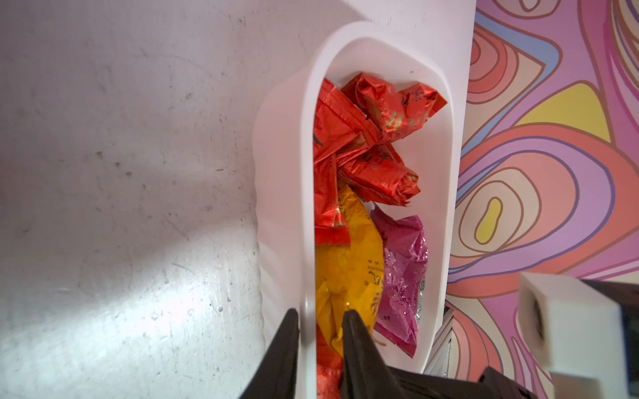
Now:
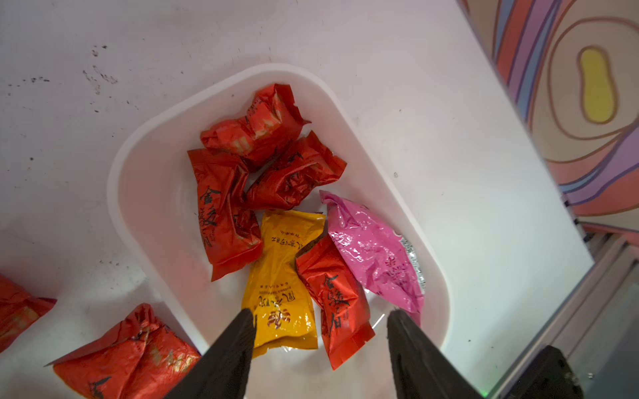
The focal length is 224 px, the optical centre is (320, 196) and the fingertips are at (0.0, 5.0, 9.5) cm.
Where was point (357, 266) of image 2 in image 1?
[386, 286]
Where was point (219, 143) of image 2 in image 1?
[377, 100]
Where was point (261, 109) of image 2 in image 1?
[422, 102]
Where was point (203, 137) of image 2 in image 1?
[365, 81]
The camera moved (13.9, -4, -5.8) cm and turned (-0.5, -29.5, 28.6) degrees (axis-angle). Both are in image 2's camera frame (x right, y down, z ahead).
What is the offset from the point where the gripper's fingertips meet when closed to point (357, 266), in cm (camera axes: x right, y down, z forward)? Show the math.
In image 1: (386, 286)
Lens distortion: small
Corrected for the turn = (386, 286) rotated by (0.5, 29.5, -28.6) degrees = (606, 225)
Disparity in x = 606 - 357 = 249 px
Pixels from centre = 606 - 320 = 286 px
Depth = (focal length * move right - pixels from centre * move ahead) / disparity = (224 * 13.9 - 286 * (-5.8)) / 249 = (3113.6 - (-1658.8)) / 249 = 4772.4 / 249 = 19.2 cm
Right of the camera ~ 3.2 cm
Down from the camera ~ 5.7 cm
From the fingertips = (right, down, depth) - fingertips = (3.2, 5.7, 19.2) - (0.0, 5.0, 9.5) = (3.2, 0.7, 9.7) cm
Between the fingers? no
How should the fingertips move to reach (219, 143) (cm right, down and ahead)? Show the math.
In image 1: (377, 100)
Lens distortion: small
Corrected for the turn = (377, 100) rotated by (0.5, 29.5, -28.6) degrees = (450, 22)
Disparity in x = 450 - 219 = 231 px
Pixels from centre = 450 - 320 = 130 px
Depth = (focal length * move right - pixels from centre * move ahead) / disparity = (224 * 13.9 - 130 * (-5.8)) / 231 = (3113.6 - (-754)) / 231 = 3867.6 / 231 = 16.7 cm
Right of the camera ~ -7.5 cm
Down from the camera ~ -3.7 cm
From the fingertips = (right, down, depth) - fingertips = (-7.5, -3.7, 16.7) - (0.0, 5.0, 9.5) = (-7.5, -8.7, 7.2) cm
Between the fingers? no
